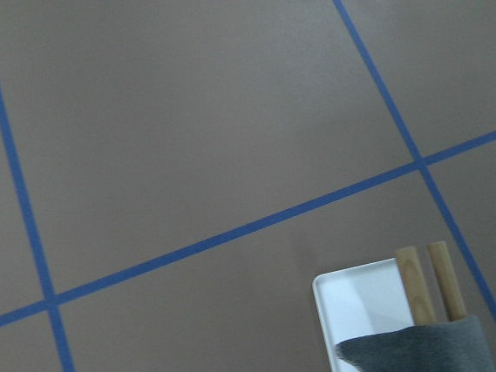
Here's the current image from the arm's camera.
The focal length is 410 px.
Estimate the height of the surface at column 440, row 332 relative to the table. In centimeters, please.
It's 13.7 cm up.
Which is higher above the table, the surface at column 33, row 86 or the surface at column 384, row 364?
It's the surface at column 384, row 364.
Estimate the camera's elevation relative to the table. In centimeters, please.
The camera is at 40.1 cm.
